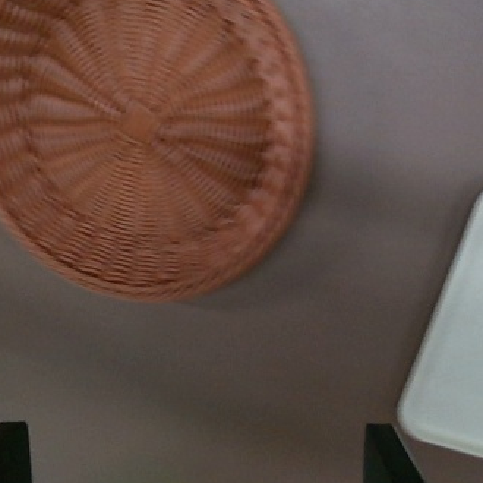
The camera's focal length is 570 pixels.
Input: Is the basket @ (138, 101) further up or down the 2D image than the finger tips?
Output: Up
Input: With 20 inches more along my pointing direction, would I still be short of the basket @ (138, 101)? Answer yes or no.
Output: No
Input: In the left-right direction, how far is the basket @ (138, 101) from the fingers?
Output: Left: 0.076 metres
